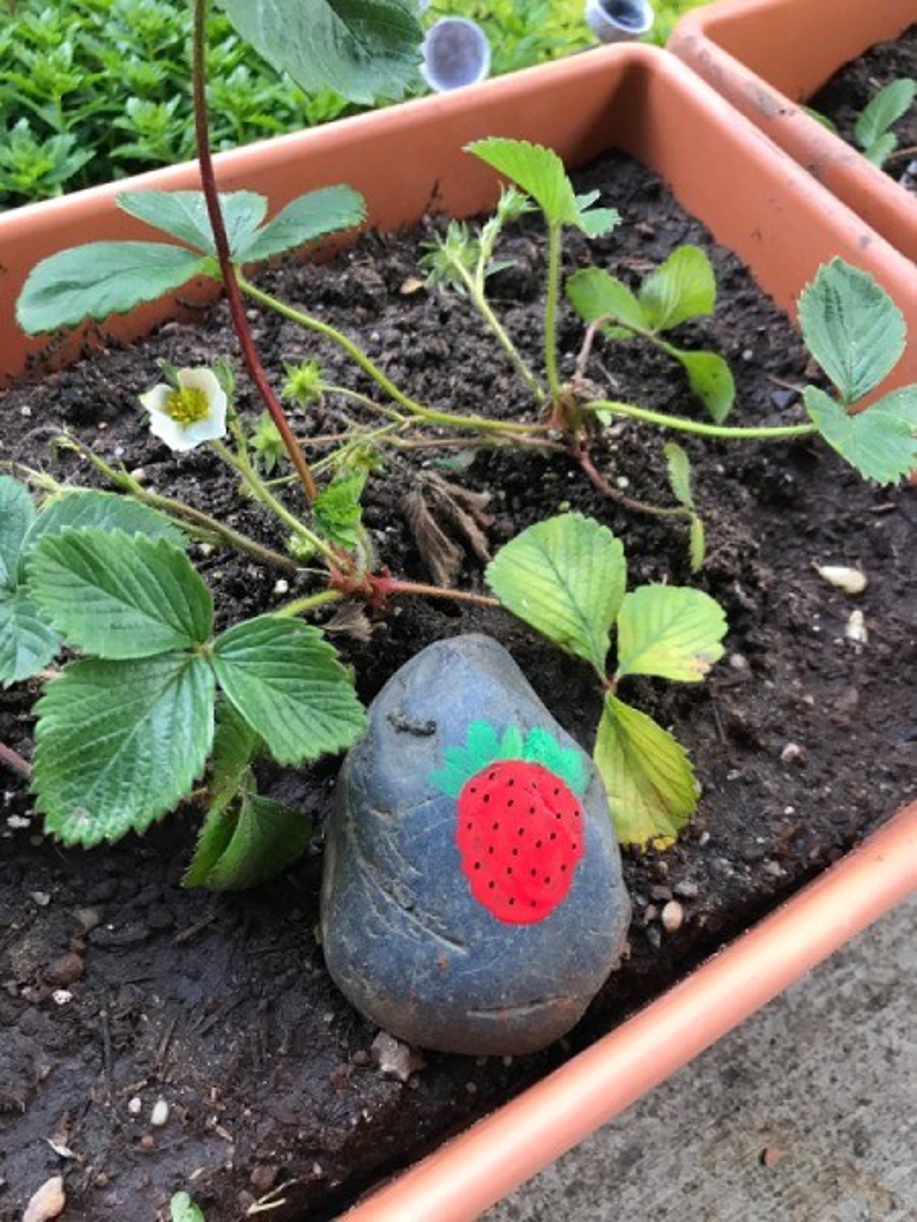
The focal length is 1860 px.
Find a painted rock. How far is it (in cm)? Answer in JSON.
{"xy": [469, 860], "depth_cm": 54.1}
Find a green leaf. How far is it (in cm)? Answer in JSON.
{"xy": [102, 282], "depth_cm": 54.8}
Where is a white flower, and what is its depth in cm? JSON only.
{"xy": [188, 410], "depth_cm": 57.5}
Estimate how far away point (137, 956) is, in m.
0.570
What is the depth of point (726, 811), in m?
0.614
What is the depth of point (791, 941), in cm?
56.0
